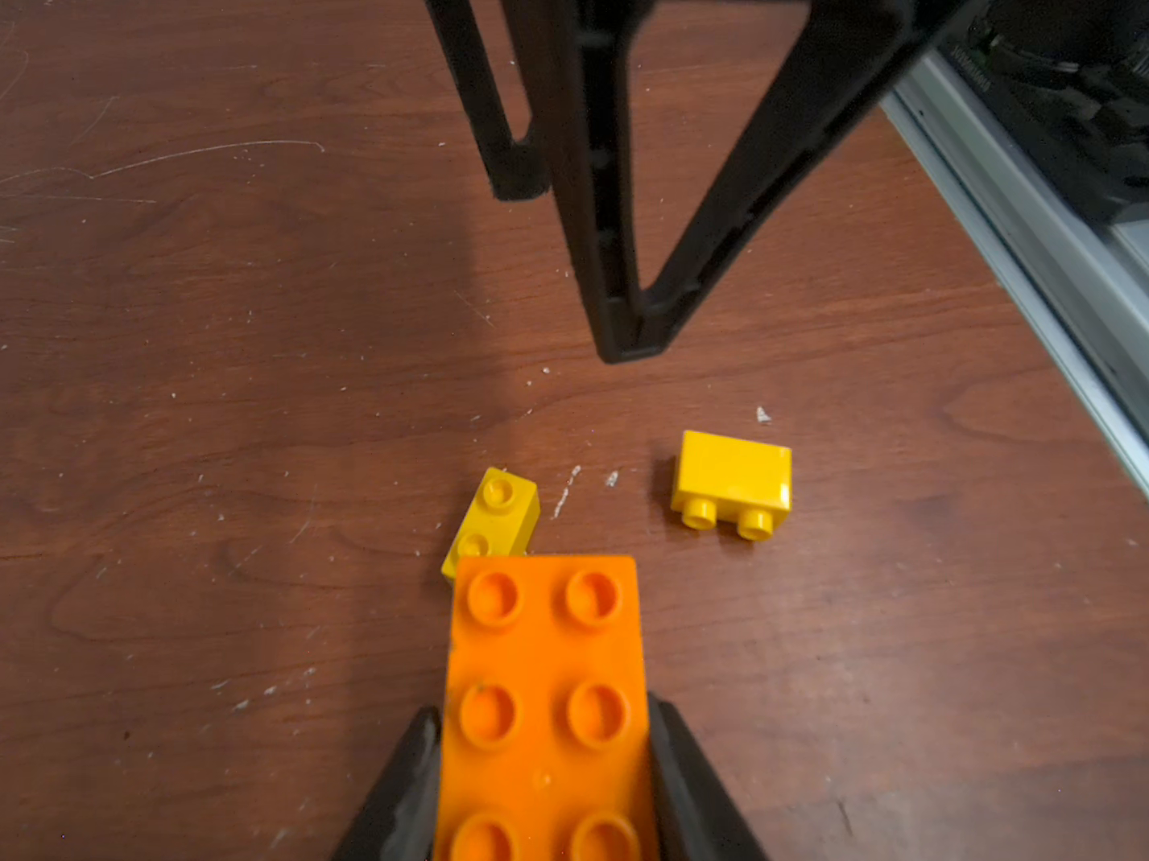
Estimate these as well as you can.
How far should the jaws open to grab the lego at 734,474? Answer: About 2.2cm
how long is the lego at 734,474 Answer: About 3.2cm
Taking depth into account, what's the distance between the lego at 734,474 and the yellow brick at 504,511? Answer: About 6.6cm
